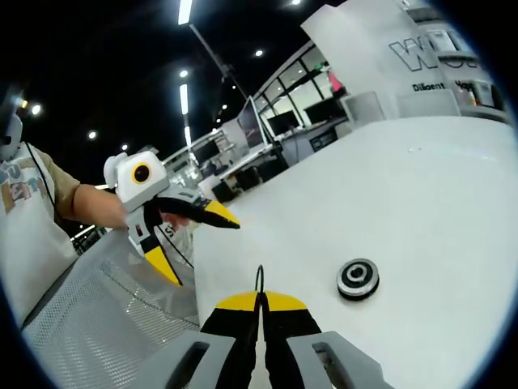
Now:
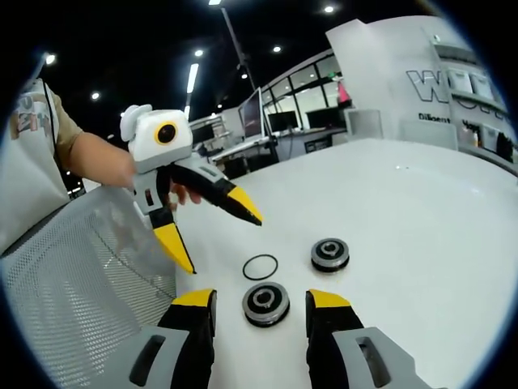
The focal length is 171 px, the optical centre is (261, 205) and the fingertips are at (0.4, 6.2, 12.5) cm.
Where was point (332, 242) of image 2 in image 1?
[358, 265]
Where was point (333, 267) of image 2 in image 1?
[362, 295]
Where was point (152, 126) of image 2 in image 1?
[128, 170]
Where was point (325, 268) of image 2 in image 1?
[354, 297]
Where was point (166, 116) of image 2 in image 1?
[137, 159]
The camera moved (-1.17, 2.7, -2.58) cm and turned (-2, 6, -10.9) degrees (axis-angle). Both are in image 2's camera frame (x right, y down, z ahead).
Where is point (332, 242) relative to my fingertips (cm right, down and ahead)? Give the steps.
In image 1: (358, 265)
Lens distortion: too large to triangulate
Estimated depth ≈ 17.4 cm
Right of the camera ≈ 7.8 cm
Down from the camera ≈ 4.1 cm
Offset = (right, down, depth) − fingertips = (7.8, 4.1, 17.4) − (0.4, 6.2, 12.5) = (7.4, -2.1, 4.9) cm
Is that point where the fingertips would close? no
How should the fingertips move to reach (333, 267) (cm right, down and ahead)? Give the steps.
In image 1: (362, 295)
Lens distortion: too large to triangulate
Estimated depth ≈ 15.4 cm
Right of the camera ≈ 7.2 cm
Down from the camera ≈ 6.3 cm
Offset = (right, down, depth) − fingertips = (7.2, 6.3, 15.4) − (0.4, 6.2, 12.5) = (6.8, 0.1, 2.9) cm
Is that point where the fingertips would close? no
